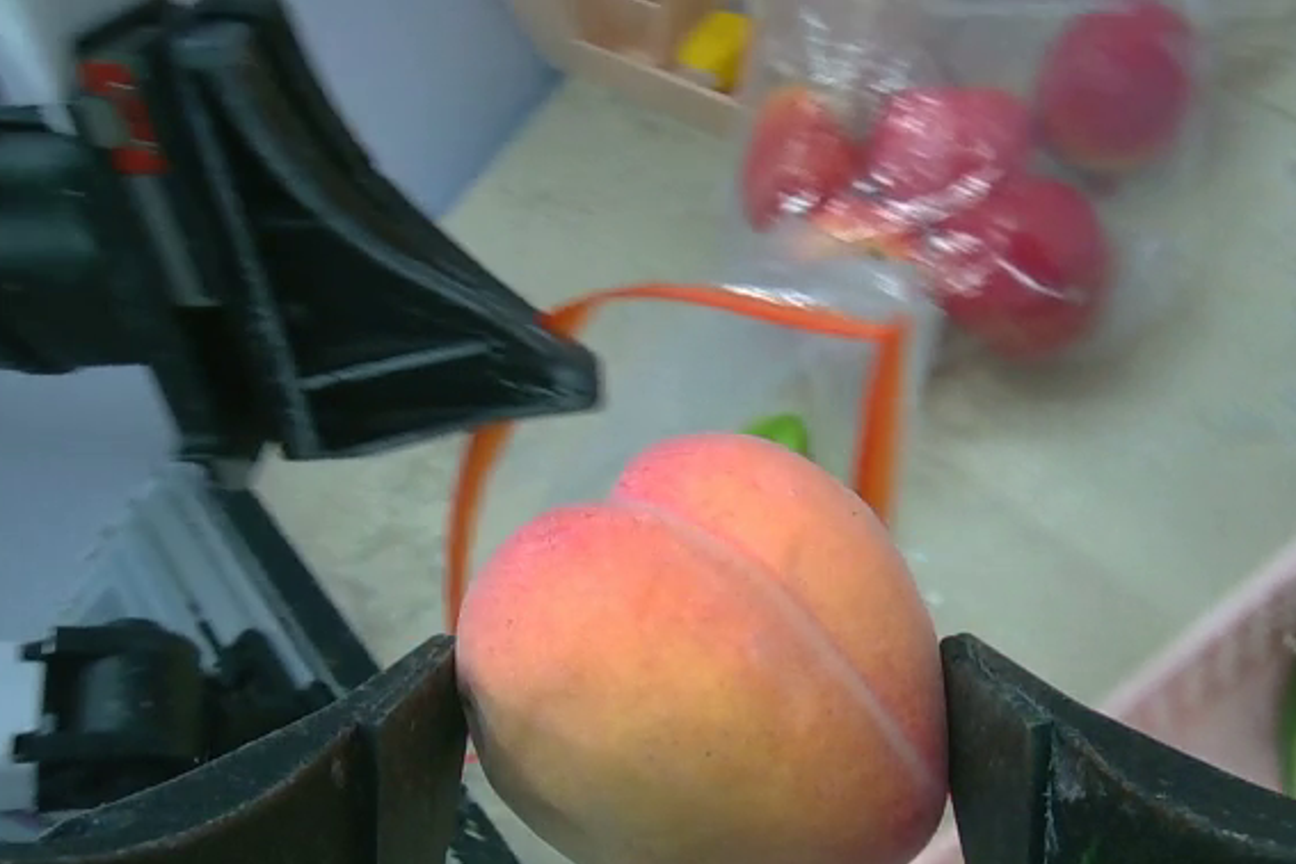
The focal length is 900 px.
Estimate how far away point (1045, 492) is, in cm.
40.7
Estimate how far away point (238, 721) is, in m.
0.472
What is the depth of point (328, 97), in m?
0.214
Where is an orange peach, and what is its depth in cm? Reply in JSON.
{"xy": [700, 650], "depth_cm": 11.3}
